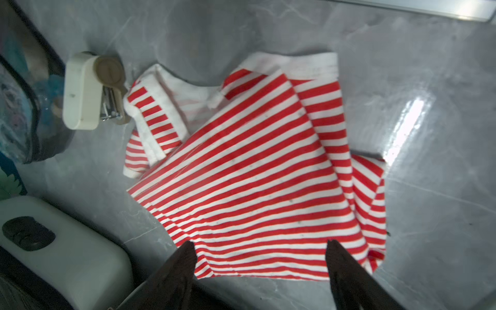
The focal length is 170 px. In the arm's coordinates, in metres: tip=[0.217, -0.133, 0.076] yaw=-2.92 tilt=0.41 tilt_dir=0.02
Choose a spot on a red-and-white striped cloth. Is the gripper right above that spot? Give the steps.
Red-and-white striped cloth: pixel (255, 184)
Spot straight below the gripper: (282, 191)
Error right in the image ≈ -0.022 m
Error up in the image ≈ 0.002 m
Image right, in the arm's axes = (cos(yaw), sin(yaw)) = (cos(-2.92), sin(-2.92)) = (-0.976, -0.220)
Image up, in the arm's axes = (-sin(yaw), cos(yaw)) = (0.220, -0.976)
Move = error right × image right + error up × image up = -0.022 × (-0.976, -0.220) + 0.002 × (0.220, -0.976) = (0.022, 0.003) m
Target = tip + move = (0.217, -0.133) + (0.022, 0.003) = (0.239, -0.130) m
Distance to move = √(0.022² + 0.003²) = 0.022 m
Lined up (within 0.02 m)? 0.022 ≥ 0.02, so no
